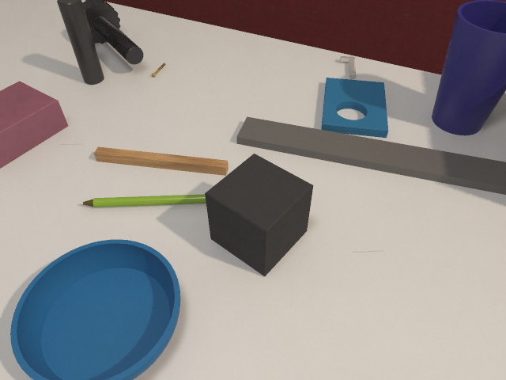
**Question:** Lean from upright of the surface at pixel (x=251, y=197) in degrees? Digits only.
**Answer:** 90

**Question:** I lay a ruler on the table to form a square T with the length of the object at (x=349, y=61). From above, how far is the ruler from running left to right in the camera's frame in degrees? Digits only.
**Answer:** 7

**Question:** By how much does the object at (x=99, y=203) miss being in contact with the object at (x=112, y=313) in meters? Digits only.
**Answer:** 0.050

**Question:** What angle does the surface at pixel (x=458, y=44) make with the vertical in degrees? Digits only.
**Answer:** 6

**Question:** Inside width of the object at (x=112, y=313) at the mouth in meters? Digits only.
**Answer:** 0.089

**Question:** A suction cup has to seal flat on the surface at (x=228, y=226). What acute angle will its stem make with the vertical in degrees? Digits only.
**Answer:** 90

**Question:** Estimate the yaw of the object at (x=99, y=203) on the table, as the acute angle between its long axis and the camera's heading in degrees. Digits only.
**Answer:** 88

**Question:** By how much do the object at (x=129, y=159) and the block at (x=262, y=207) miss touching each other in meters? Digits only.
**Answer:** 0.037

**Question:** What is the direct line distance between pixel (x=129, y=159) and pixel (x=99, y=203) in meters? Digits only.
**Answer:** 0.051

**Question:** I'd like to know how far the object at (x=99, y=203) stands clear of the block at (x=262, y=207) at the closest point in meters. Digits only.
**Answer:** 0.006

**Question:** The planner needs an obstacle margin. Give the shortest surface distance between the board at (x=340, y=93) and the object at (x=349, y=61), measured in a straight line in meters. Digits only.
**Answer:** 0.015

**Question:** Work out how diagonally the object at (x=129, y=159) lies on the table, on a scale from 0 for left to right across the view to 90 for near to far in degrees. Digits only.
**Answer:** 9

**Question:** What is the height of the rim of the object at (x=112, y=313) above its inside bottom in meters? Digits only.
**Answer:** 0.020

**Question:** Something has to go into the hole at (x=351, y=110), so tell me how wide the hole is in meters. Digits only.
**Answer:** 0.030

